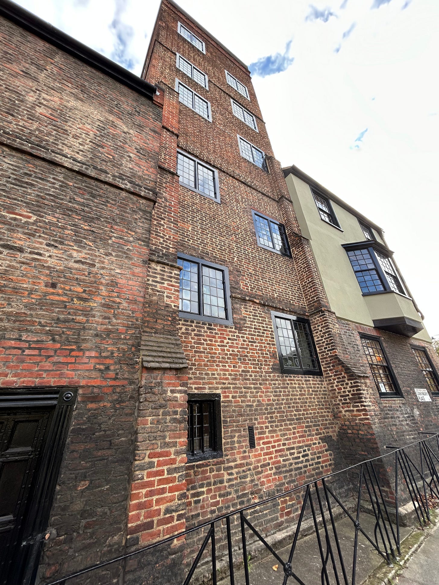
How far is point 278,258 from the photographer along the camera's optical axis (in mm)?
8141

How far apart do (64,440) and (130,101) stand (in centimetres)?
710

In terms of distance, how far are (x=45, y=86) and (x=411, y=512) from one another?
1177 cm

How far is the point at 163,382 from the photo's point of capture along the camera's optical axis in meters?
3.25

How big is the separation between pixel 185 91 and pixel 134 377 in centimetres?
1123

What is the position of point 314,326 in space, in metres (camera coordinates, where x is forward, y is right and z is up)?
(7.46, 3.01, -1.09)

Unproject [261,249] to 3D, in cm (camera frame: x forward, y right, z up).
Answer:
(776, 138, 143)

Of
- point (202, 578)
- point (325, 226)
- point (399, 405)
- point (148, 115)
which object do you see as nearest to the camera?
point (202, 578)

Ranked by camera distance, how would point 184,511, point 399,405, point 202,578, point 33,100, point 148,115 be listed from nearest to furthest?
1. point 184,511
2. point 202,578
3. point 33,100
4. point 148,115
5. point 399,405

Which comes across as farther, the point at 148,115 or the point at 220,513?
the point at 148,115

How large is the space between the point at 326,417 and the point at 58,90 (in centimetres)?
983

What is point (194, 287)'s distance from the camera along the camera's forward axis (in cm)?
566

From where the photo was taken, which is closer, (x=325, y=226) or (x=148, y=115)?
(x=148, y=115)

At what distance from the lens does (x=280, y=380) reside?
5.84m

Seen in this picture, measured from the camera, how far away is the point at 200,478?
13.0 ft

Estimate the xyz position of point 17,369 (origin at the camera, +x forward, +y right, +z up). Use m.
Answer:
(2.68, -2.30, -0.88)

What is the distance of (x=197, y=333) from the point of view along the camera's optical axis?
5.05m

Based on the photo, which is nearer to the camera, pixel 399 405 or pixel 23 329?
pixel 23 329

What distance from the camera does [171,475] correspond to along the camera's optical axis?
9.50 ft

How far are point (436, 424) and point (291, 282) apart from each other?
7172 mm

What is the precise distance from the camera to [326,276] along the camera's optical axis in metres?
8.47

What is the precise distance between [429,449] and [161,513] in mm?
6455

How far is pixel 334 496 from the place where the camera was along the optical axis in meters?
3.00
